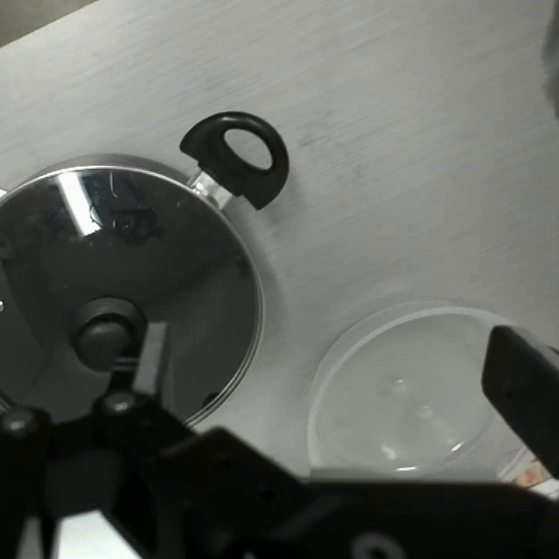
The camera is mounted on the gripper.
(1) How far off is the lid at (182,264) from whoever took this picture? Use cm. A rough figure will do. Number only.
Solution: 43
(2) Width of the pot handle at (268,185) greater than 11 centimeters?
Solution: no
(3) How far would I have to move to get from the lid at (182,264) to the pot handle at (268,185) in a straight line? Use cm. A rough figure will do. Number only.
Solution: 9
